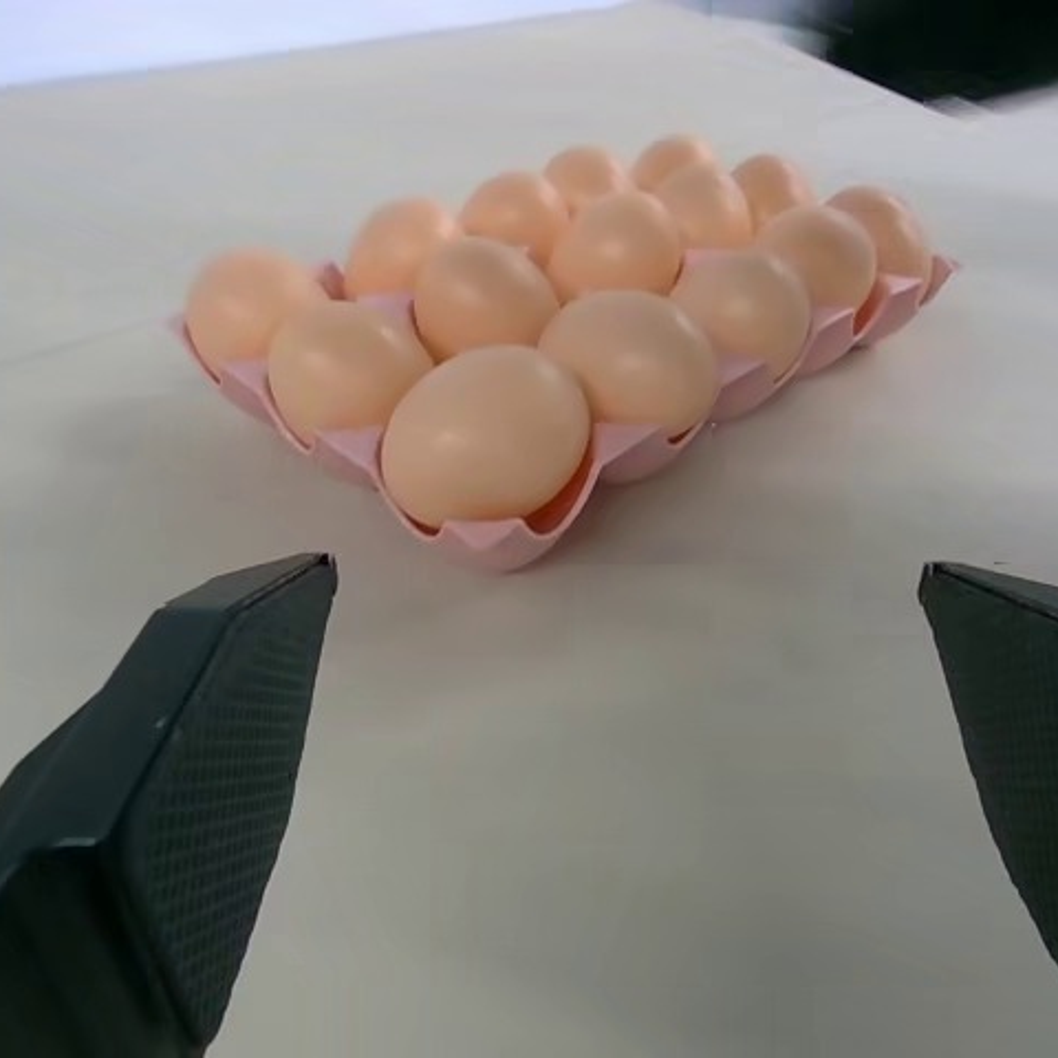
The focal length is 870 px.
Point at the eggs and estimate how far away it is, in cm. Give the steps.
Location: (486, 433)
Endpoints: (383, 444), (591, 424)
Span in the image = √((591 - 383)² + (444 - 424)²) = 209 px
Actual span ≈ 4.3 cm
Depth = focal length × actual span / span in the image = 870 × 4.3 / 209 = 17.9 cm
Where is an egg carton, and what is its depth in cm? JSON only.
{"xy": [501, 536], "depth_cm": 17.5}
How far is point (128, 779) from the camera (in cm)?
5.9
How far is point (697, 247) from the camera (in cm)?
24.0
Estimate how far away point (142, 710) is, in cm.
6.4
